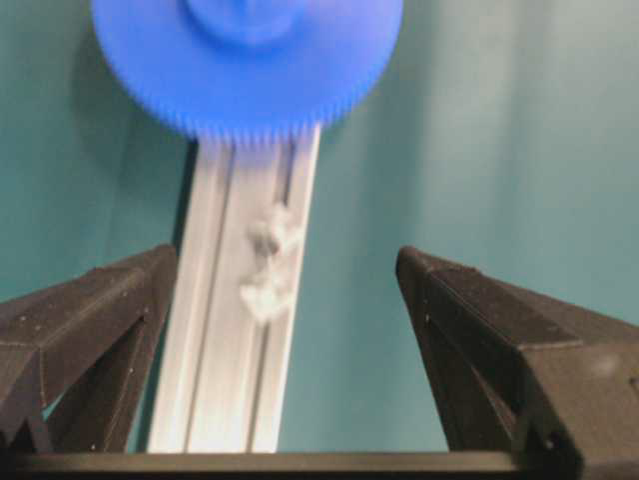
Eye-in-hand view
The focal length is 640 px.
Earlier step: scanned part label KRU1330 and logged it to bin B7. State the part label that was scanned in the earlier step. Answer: KRU1330
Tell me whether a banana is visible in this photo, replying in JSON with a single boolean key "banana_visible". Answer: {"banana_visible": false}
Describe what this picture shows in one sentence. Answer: A round blue object with a finely ridged edge sits at the top over a silvery grooved bar on a teal-green surface, with dark gripper jaws on either side in the foreground.
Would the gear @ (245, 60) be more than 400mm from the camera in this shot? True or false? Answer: False.
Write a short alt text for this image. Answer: Blurry close-up of a gripper's dark jaws in front of a blue ridged disc and a metallic bar on a green surface.
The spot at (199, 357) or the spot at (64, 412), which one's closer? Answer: The spot at (64, 412).
